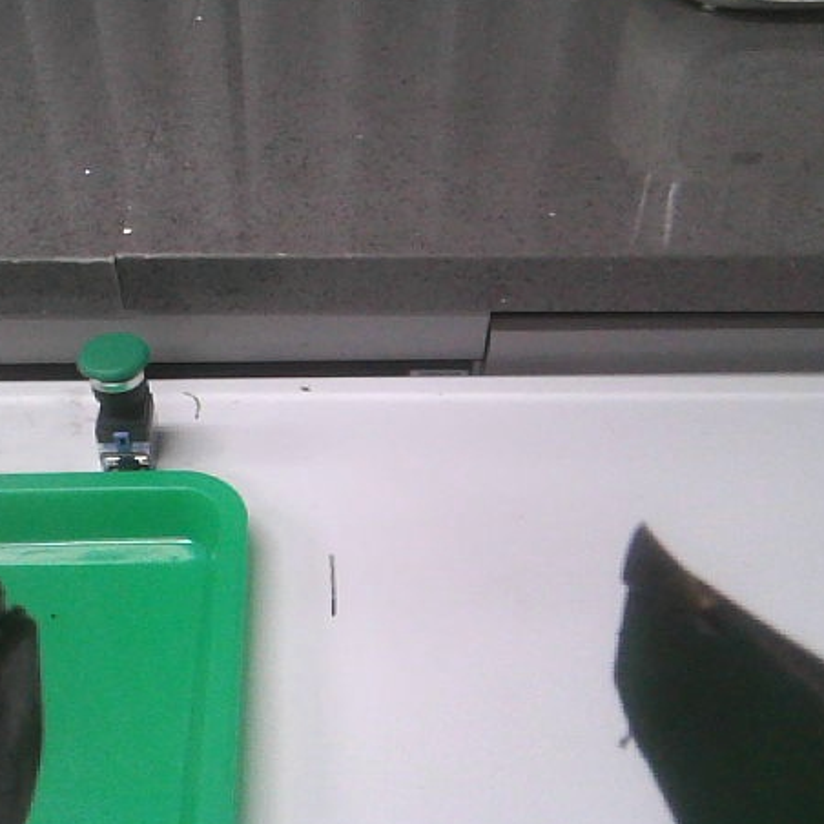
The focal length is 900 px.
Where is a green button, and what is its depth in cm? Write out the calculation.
Pixel: (115, 356)
Opposite edges: (81, 357), (148, 357)
Size in the image = 148 − 81 = 67 px
Physical size ≈ 3.6 cm
Depth = focal length × physical size / size in the image = 900 × 3.6 / 67 = 48.4 cm
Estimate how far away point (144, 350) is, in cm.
48.5
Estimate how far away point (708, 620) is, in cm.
9.4
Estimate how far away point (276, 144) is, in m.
0.64
